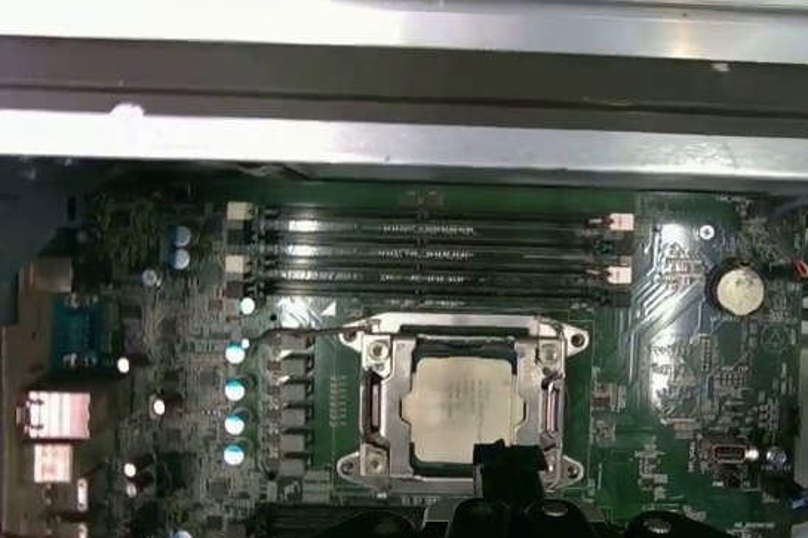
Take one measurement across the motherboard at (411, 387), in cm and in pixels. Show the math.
Actual span ~ 31.1 cm
Endpoints: (38, 380), (795, 396)
Span in the image = sqrt((795 - 38)**2 + (396 - 380)**2) = 757 px
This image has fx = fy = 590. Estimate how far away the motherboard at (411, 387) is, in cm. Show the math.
Distance = focal length * actual span / span in the image = 590 * 31.1 / 757 = 24.2 cm
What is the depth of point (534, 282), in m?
0.247
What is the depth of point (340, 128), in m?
0.095
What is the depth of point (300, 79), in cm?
9.4
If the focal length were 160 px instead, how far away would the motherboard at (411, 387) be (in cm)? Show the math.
Distance = focal length * actual span / span in the image = 160 * 31.1 / 757 = 6.6 cm
